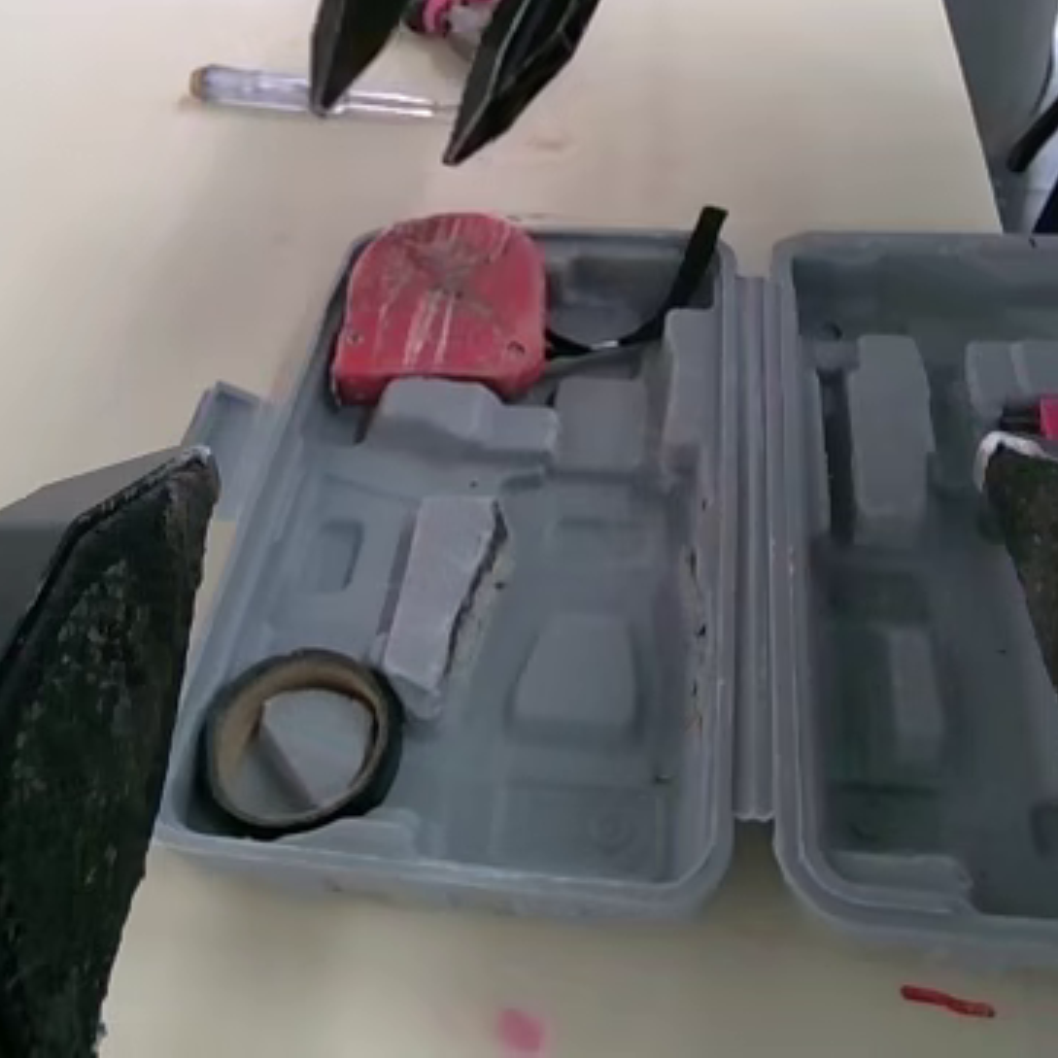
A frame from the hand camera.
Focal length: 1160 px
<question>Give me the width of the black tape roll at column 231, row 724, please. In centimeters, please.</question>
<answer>Around 4.5 cm across.</answer>
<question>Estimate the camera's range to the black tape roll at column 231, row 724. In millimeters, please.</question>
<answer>253 mm or so.</answer>
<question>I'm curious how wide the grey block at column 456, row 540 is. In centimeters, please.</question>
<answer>About 1.7 cm, judging by the image.</answer>
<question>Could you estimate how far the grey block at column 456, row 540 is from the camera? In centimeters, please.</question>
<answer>The depth is 28.2 cm.</answer>
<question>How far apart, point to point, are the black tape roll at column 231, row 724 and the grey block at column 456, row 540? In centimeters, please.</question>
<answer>6.7 cm or so.</answer>
